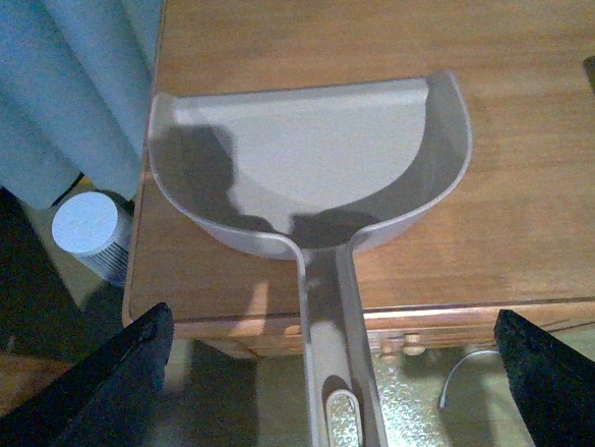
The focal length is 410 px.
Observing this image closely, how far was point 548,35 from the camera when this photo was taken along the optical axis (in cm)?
37.5

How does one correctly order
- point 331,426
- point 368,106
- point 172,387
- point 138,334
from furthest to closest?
point 172,387 > point 368,106 > point 331,426 > point 138,334

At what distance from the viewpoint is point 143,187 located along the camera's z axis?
1.043 ft

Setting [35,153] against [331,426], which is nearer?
[331,426]

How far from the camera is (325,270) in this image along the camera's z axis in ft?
0.73

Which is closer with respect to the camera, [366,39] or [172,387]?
[366,39]

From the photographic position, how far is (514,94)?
0.35 meters

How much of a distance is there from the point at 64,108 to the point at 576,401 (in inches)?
25.90

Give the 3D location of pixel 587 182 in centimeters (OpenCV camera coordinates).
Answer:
(22.5, -3.1, 31.3)

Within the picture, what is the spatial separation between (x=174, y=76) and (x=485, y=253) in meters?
0.30

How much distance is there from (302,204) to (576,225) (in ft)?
0.67

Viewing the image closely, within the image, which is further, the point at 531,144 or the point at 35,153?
the point at 35,153

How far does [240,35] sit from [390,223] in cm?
26.1

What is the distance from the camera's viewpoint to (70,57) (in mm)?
533

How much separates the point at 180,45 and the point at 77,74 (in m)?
0.26

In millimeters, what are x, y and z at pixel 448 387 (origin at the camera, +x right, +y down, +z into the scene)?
(269, 293, 713)

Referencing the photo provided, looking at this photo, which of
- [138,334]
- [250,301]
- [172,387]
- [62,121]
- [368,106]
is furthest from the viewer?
[172,387]

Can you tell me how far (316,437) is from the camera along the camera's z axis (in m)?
0.17

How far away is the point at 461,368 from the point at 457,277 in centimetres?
52.7

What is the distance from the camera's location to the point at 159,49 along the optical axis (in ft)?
1.26

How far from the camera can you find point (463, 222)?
30.2cm

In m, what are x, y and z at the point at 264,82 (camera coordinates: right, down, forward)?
(-0.029, -0.124, 0.363)

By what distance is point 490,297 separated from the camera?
28.0 centimetres
